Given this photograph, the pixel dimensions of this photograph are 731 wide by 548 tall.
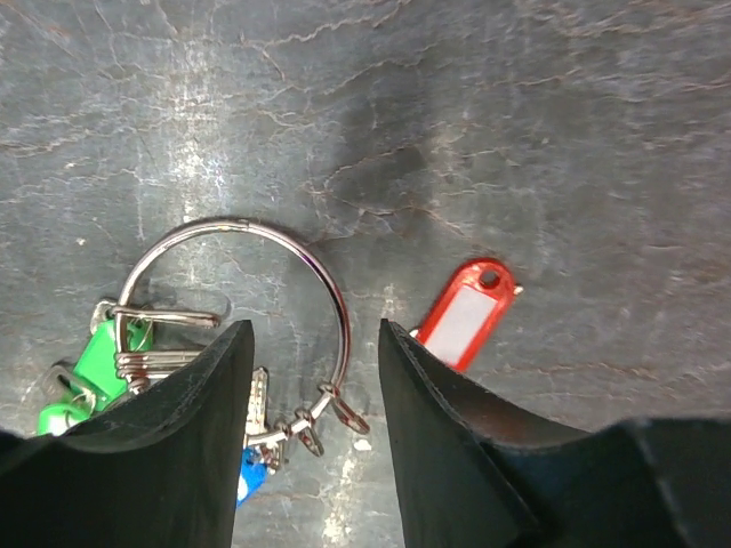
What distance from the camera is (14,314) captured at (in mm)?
178

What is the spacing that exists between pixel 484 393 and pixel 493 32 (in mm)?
104

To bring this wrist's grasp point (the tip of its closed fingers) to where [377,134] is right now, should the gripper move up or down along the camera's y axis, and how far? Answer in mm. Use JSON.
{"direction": "up", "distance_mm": 61}

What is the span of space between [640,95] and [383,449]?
0.16m

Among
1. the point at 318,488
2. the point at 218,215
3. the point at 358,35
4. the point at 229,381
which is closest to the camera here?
the point at 229,381

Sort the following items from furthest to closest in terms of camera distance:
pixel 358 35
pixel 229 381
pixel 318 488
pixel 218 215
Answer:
1. pixel 318 488
2. pixel 218 215
3. pixel 358 35
4. pixel 229 381

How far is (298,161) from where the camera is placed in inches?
6.18

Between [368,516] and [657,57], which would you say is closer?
[657,57]

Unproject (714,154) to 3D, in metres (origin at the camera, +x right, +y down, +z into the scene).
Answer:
(0.106, -0.036, 0.159)

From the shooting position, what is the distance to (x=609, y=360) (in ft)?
0.62

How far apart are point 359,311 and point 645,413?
0.394 ft

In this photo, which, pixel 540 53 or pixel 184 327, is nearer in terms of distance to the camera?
pixel 540 53

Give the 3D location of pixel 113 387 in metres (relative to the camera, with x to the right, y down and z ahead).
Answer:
(-0.100, 0.045, 0.186)

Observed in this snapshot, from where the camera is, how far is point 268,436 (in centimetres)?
19.2

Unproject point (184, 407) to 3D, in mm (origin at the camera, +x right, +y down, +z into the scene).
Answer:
(-31, 23, 83)

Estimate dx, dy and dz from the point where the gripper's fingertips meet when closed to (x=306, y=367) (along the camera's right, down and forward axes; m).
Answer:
(-0.008, 0.018, 0.041)

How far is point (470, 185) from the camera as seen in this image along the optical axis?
0.529ft

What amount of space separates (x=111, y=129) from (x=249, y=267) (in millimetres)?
63

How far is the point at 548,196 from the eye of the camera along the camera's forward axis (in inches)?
6.43

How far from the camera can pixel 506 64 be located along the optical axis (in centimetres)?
14.7

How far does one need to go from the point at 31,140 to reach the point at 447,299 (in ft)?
0.49

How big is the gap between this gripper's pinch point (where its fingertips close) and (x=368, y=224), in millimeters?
42

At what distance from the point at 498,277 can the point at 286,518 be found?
0.486 ft

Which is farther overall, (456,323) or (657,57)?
(456,323)

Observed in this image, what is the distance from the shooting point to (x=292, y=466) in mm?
211

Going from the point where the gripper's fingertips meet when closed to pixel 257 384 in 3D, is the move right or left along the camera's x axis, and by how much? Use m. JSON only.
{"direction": "left", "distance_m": 0.027}

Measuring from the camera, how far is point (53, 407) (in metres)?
0.19
